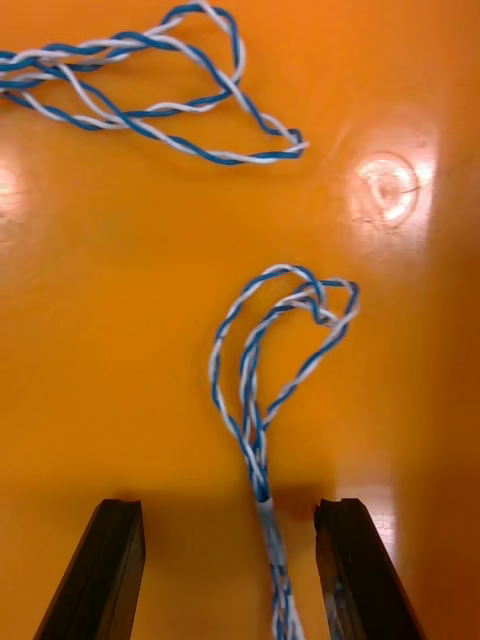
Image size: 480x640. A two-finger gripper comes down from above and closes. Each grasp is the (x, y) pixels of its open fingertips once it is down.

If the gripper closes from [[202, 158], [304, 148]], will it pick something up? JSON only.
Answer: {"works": false, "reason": "slips"}

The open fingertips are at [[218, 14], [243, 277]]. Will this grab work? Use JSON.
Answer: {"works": true}

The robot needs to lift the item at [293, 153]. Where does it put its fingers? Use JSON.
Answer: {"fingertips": [[212, 220], [221, 85]]}

